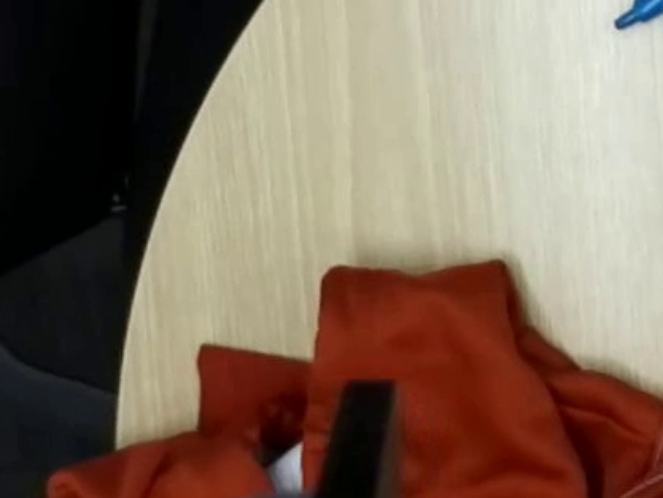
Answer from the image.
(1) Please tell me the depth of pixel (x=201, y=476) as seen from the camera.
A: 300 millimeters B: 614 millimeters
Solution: B: 614 millimeters
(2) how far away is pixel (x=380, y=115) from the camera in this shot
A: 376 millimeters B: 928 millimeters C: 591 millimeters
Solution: C: 591 millimeters
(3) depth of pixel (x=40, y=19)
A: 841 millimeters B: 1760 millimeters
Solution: A: 841 millimeters
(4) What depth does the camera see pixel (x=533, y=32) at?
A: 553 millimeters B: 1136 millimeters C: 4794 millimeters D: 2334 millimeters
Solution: A: 553 millimeters
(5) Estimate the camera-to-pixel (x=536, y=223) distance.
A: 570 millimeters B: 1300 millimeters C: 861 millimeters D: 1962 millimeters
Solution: A: 570 millimeters
